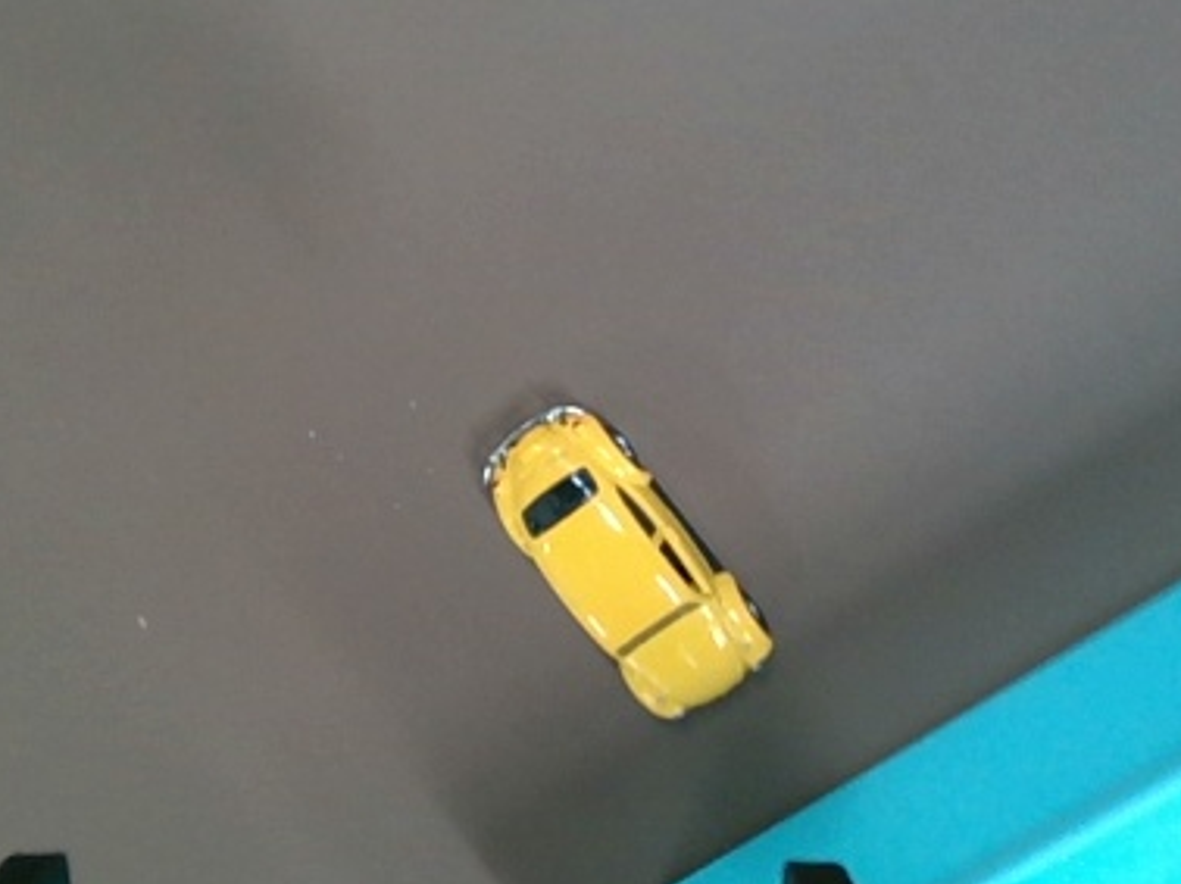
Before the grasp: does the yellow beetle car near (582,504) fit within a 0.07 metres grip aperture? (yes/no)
Yes.
